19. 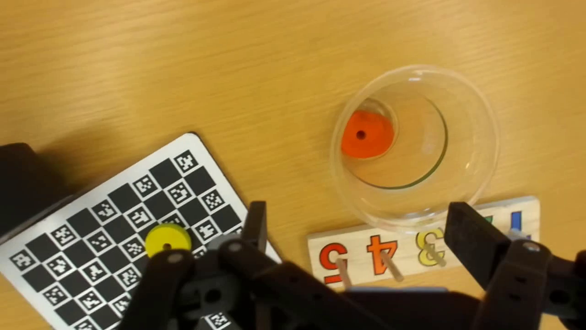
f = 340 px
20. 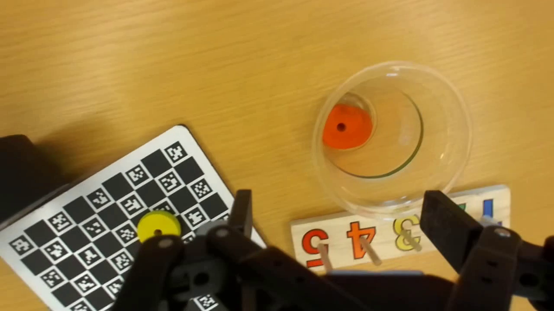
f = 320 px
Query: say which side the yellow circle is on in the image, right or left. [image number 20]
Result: Left
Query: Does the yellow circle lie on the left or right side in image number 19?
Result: Left
